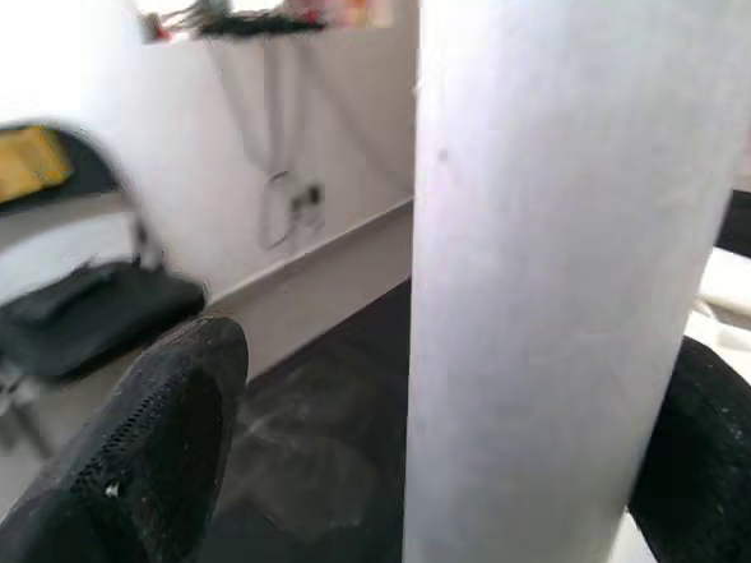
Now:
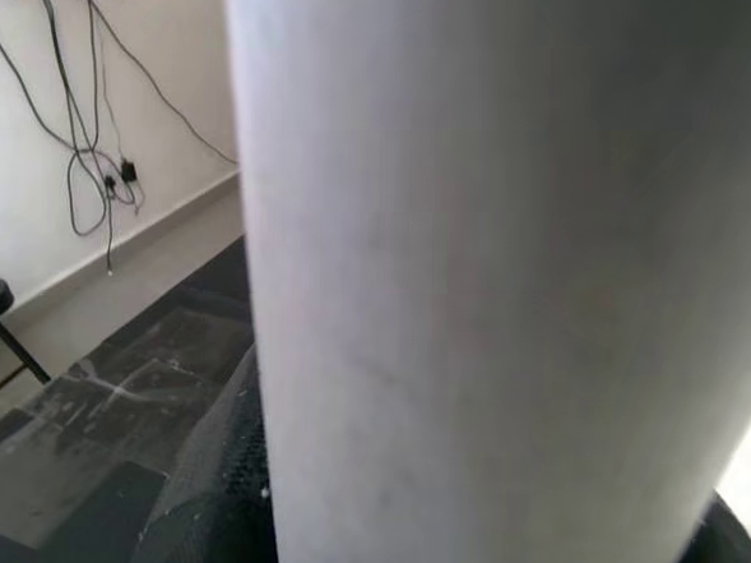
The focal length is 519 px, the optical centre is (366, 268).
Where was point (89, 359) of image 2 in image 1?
[245, 390]
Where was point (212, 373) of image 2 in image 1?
[332, 427]
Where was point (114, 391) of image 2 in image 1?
[253, 425]
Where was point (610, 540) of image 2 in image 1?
out of view
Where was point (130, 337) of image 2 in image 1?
[274, 379]
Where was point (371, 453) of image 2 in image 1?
out of view
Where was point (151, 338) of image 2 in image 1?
[289, 383]
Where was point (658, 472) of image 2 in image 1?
out of view
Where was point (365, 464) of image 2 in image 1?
out of view
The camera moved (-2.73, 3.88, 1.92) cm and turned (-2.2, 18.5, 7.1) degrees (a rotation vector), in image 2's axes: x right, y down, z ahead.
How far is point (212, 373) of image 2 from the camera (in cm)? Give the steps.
Match in image 1: (332, 427)
Lens distortion: small
Without the rotation = (332, 427) rotated by (2.2, -18.5, -7.1) degrees = (176, 430)
Shift in y = 430 − 373 = 57 px
Pixels from centre = 430 − 268 = 162 px
Depth = (focal length × move down − pixels from centre × move ahead) ÷ shift = (519 × 3.88 − 162 × 1.92) ÷ 57 = (2013.72 − 311.04) ÷ 57 = 1702.68 ÷ 57 = 29.9 cm
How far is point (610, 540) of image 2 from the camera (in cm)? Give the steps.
Match in image 1: out of view, so can't triangulate
Estimated depth ≈ 6.3 cm
